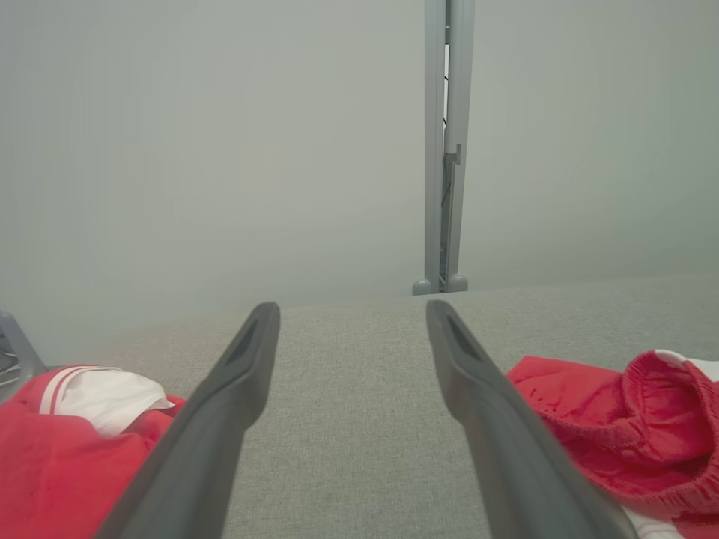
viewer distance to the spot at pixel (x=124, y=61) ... 58 cm
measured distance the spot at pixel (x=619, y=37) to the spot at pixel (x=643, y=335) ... 51 cm
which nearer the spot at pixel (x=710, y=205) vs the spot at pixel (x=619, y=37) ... the spot at pixel (x=619, y=37)
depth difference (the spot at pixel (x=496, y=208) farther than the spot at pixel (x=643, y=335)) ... 36 cm
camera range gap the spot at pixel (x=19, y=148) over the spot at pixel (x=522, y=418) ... 57 cm
